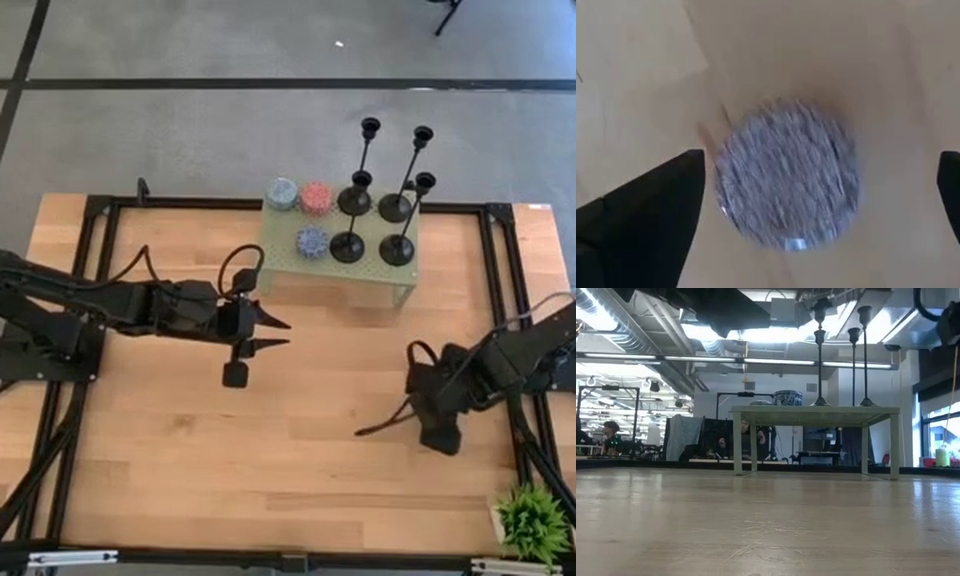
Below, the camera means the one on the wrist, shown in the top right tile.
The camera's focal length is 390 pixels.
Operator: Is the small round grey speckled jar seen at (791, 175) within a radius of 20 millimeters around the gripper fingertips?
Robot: no
